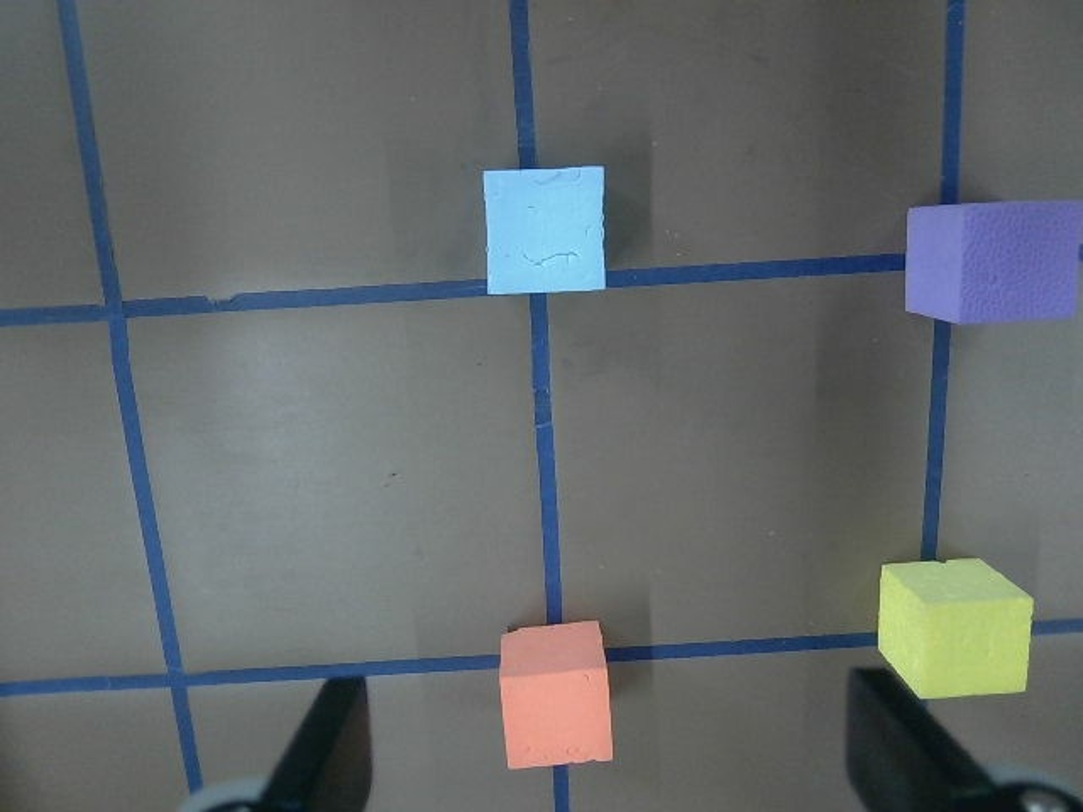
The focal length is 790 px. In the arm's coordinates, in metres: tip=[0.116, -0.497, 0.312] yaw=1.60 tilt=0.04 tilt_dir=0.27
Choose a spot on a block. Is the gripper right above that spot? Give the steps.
Block: at (953, 618)
Where the gripper would land: (560, 423)
Error right in the image ≈ 0.214 m
Error up in the image ≈ -0.105 m
Image right, in the arm's axes = (cos(yaw), sin(yaw)) = (cos(1.60), sin(1.60)) = (-0.029, 1.000)
Image up, in the arm's axes = (-sin(yaw), cos(yaw)) = (-1.000, -0.029)
Move = error right × image right + error up × image up = 0.214 × (-0.029, 1.000) + (-0.105) × (-1.000, -0.029) = (0.099, 0.217) m
New position = tip + move = (0.116, -0.497) + (0.099, 0.217) = (0.215, -0.280) m
Distance to move = √(0.099² + 0.217²) = 0.239 m
Lined up (within 0.02 m)? 0.239 ≥ 0.02, so no
